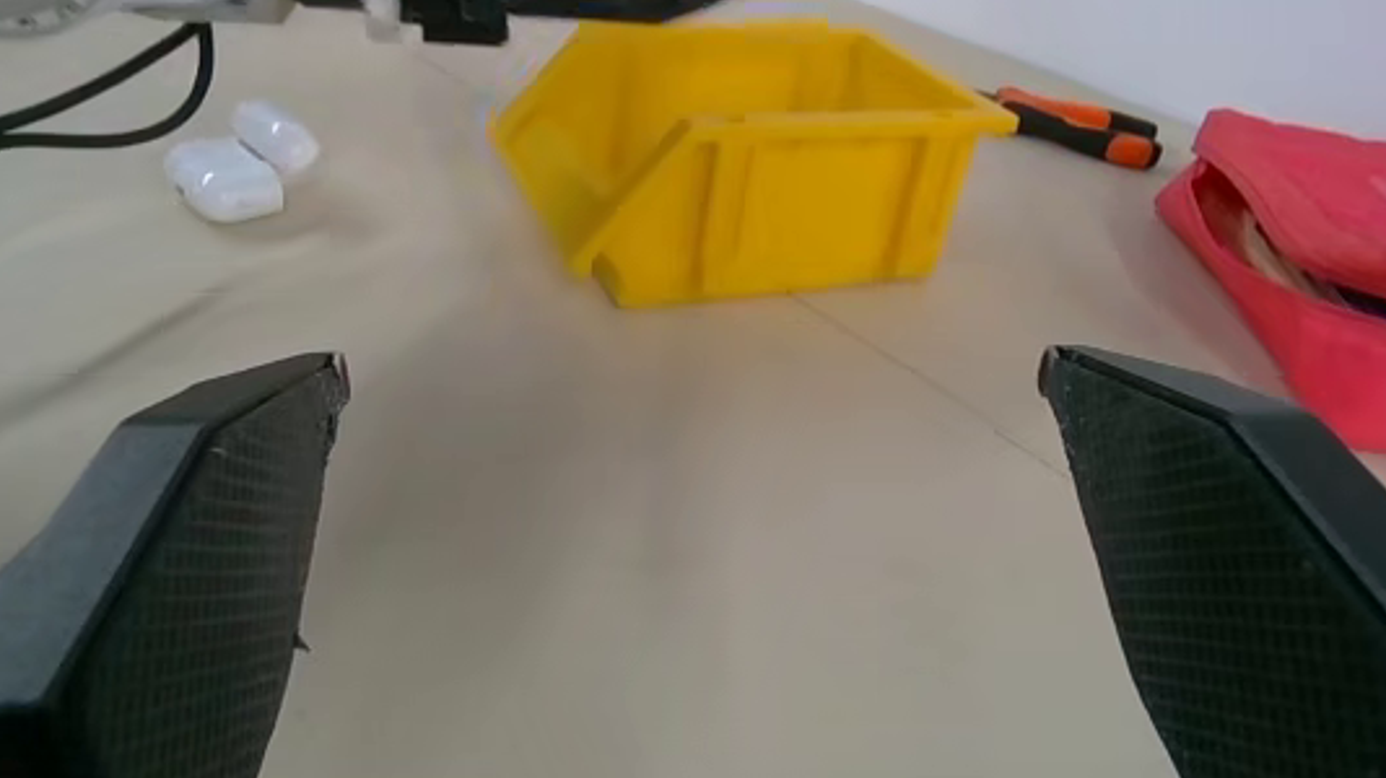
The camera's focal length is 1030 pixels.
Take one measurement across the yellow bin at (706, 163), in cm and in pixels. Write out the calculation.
Actual span ≈ 20.3 cm
Opposite edges: (513, 166), (969, 159)
Apparent span = √((969 - 513)² + (166 - 159)²) = 456 px
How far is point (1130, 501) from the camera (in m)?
0.09
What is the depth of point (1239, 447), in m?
0.07
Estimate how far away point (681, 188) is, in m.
0.39
